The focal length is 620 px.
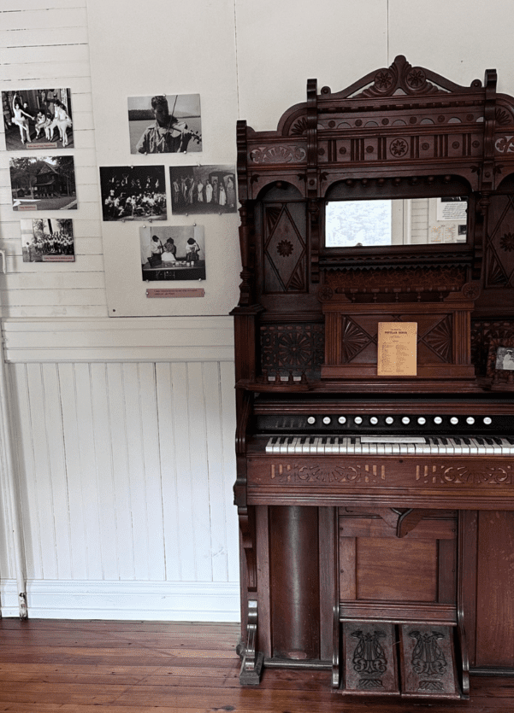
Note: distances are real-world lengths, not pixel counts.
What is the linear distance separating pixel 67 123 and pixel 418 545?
2531 millimetres

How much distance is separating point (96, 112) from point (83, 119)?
8cm

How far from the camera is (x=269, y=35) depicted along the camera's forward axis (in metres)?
2.80

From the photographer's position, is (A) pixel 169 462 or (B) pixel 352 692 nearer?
(B) pixel 352 692

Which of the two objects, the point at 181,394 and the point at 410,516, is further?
the point at 181,394

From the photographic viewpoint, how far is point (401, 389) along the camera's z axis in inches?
97.3

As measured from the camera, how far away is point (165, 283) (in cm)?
304

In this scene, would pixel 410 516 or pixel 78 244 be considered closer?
pixel 410 516

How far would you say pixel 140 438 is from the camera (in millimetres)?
3166

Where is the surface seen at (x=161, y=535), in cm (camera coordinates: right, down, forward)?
(-48, 91, 320)

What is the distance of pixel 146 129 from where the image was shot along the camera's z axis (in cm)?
294

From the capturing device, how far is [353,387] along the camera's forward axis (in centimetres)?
250

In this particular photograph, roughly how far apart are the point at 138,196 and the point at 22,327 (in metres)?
0.89

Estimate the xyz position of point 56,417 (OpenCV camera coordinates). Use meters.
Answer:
(-1.02, 0.31, 3.22)

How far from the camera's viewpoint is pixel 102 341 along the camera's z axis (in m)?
3.13

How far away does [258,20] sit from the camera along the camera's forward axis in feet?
9.16

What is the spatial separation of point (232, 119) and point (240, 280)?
2.46 feet

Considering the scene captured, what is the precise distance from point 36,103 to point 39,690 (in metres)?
2.66

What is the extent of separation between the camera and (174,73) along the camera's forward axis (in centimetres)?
288

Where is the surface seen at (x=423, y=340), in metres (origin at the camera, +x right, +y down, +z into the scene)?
(0.66, -0.07, 2.47)

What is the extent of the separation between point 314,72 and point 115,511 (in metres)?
2.35
